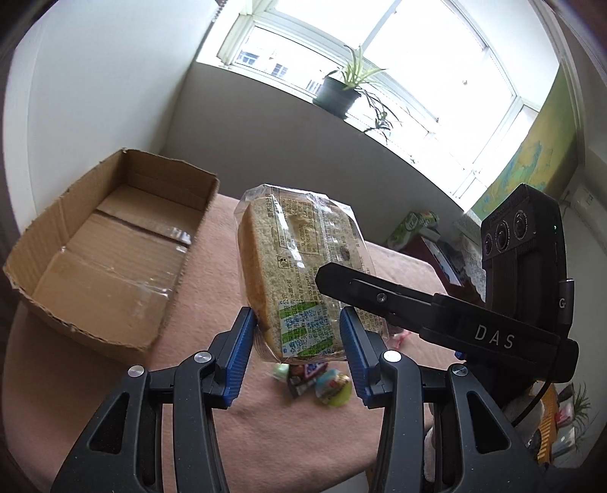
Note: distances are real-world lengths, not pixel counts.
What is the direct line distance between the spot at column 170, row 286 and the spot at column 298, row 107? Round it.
0.68 meters.
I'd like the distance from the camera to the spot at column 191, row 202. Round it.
0.31 meters.
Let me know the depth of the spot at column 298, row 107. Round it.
0.66 meters.
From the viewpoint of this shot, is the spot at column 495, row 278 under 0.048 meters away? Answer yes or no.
No.
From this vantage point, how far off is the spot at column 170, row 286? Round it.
0.22 meters.
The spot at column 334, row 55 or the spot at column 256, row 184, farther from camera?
The spot at column 334, row 55.
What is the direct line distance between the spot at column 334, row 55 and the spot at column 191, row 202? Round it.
1.40 meters.
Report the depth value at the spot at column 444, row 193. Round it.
1.01 meters.
